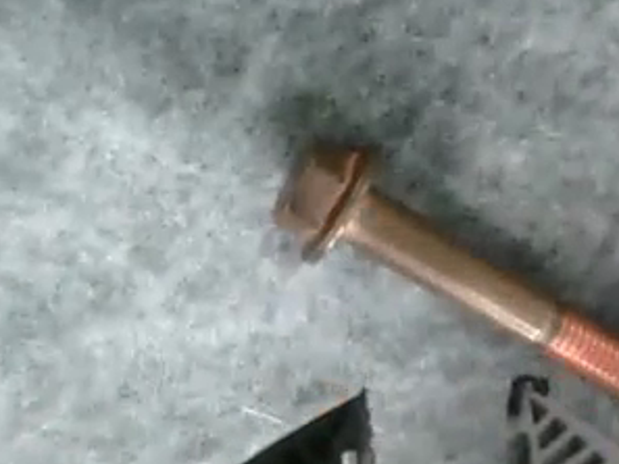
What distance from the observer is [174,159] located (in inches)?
6.12

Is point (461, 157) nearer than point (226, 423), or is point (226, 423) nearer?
point (461, 157)

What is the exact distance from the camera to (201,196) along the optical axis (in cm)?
15.7

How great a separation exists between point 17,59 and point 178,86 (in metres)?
0.025

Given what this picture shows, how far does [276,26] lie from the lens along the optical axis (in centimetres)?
14.4

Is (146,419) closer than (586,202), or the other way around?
(586,202)

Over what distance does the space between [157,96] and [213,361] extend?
0.048 m

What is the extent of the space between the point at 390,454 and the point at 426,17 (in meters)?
0.079

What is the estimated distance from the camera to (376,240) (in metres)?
0.147

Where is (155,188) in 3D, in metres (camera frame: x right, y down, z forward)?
(-0.025, -0.007, 0.158)

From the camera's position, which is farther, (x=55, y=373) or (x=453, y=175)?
(x=55, y=373)

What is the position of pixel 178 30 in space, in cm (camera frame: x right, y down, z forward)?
(-2.0, -3.0, 14.7)

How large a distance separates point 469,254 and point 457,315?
1.3 cm

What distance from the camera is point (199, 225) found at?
160 millimetres

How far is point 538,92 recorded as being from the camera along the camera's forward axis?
0.140m

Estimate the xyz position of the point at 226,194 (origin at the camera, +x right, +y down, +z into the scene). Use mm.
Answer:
(-14, -6, 156)

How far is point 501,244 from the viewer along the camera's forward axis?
0.151 meters

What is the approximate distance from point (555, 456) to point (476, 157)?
0.054 meters

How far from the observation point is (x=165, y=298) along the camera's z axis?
0.166m

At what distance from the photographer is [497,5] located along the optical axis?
0.449 ft
